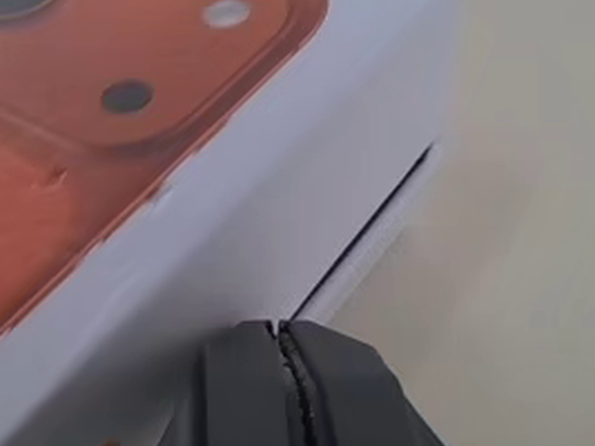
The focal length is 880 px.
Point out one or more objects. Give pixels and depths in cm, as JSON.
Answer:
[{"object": "white box", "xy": [377, 237], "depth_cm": 13.3}]

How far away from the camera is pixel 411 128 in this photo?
0.431ft

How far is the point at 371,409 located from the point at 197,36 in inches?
2.49

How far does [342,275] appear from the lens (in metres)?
0.128

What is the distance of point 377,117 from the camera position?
0.121 metres

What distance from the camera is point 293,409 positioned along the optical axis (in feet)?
0.262

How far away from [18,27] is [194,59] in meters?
0.027

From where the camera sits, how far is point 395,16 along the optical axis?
123 mm

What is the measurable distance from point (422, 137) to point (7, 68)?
6.1 cm

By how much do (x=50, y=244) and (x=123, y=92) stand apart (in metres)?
0.026

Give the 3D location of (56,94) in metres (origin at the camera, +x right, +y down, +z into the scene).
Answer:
(-0.031, -0.017, 0.113)

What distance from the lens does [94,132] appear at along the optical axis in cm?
10.8

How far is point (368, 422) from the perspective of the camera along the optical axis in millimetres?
74

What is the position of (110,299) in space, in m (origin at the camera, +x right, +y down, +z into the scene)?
(-0.020, 0.008, 0.091)

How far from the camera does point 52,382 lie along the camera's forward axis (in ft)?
0.278
